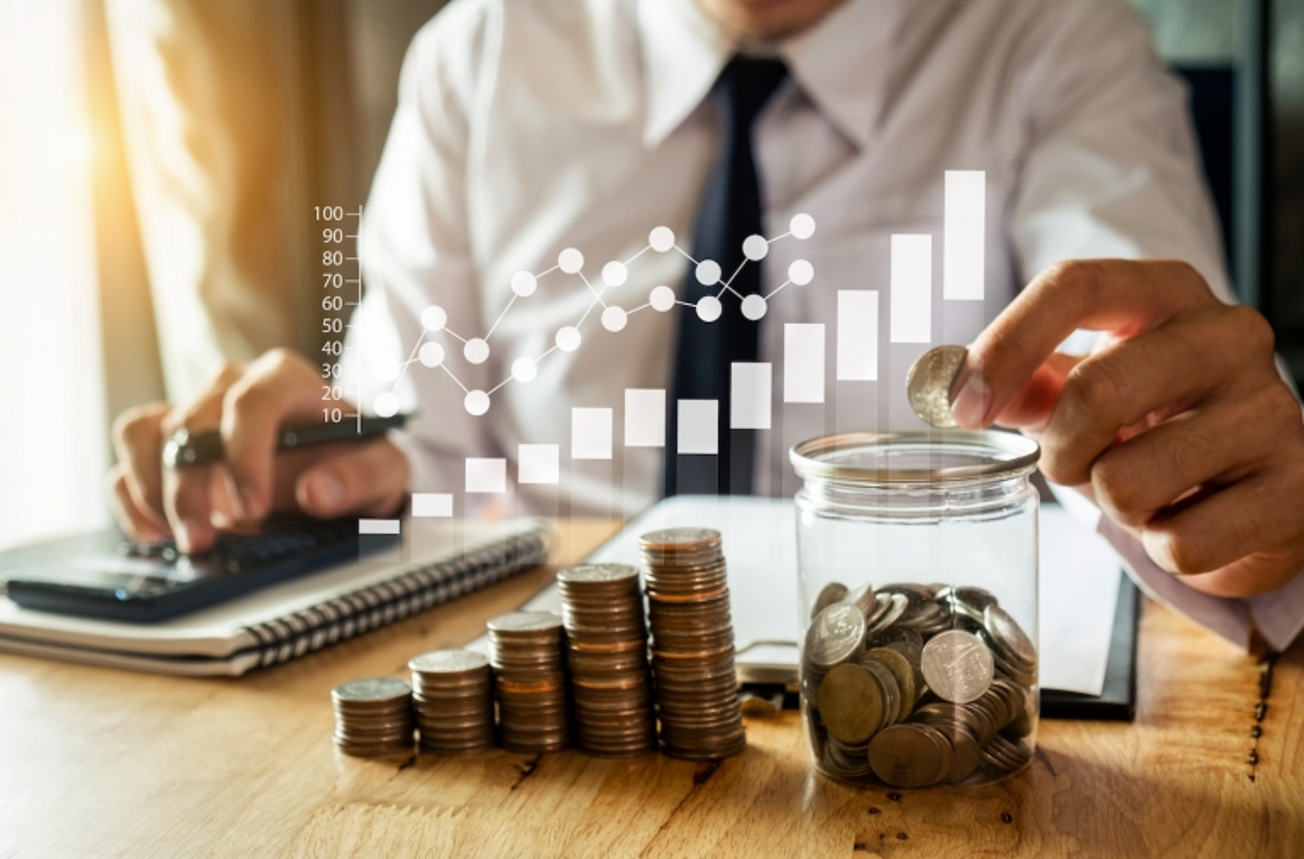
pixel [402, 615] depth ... 71 cm.
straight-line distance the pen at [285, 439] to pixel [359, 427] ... 3 cm.
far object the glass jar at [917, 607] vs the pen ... The pen.
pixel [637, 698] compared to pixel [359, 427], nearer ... Pixel [637, 698].
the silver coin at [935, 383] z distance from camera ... 57 cm.
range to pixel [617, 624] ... 57 cm.
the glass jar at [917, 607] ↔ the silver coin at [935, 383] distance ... 8 cm.
